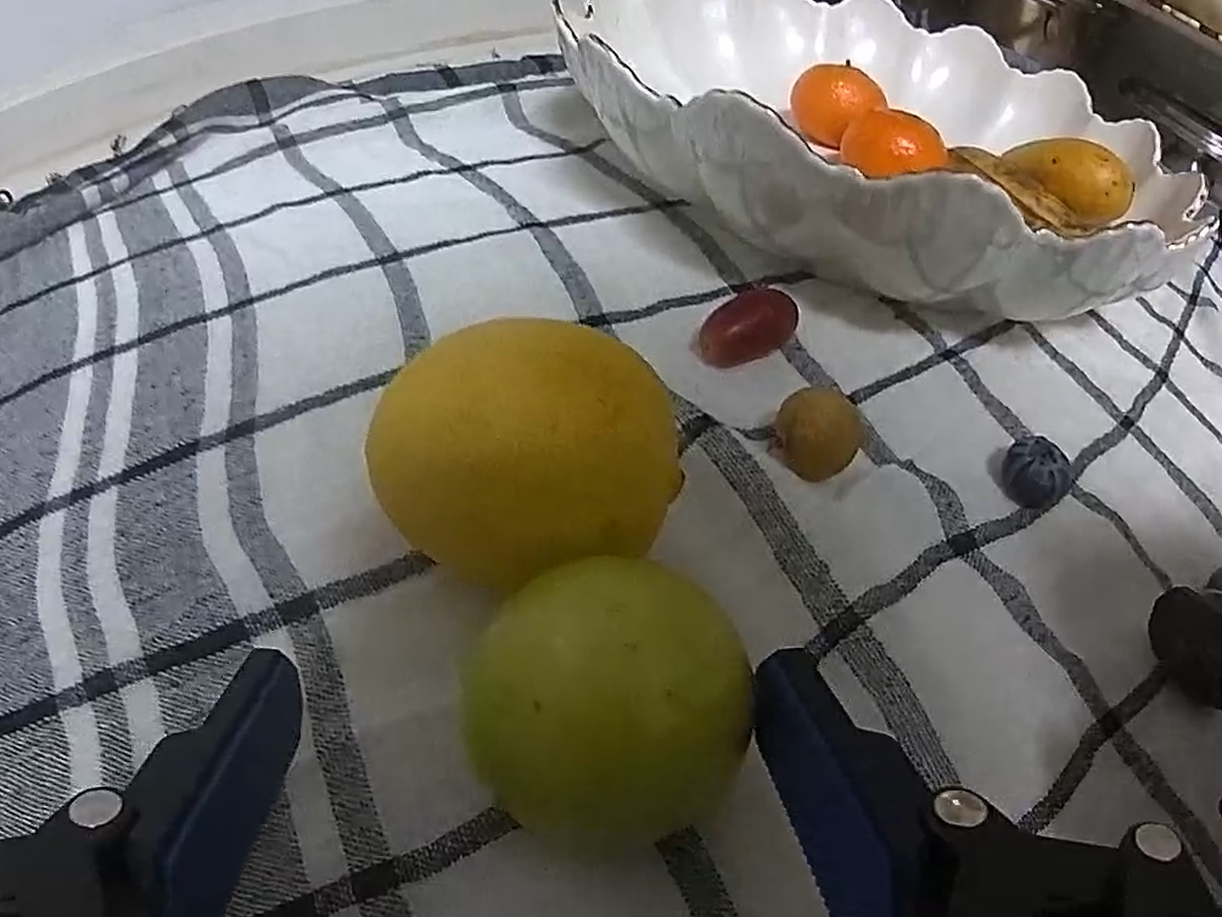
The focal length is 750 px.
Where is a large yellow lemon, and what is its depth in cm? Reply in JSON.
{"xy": [522, 445], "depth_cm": 12.6}
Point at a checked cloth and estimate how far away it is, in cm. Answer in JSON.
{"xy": [48, 490], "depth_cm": 17.9}
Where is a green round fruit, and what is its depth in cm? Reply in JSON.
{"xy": [605, 708], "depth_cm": 10.0}
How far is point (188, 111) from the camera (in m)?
0.329
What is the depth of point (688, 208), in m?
0.278
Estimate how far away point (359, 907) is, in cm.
11.3
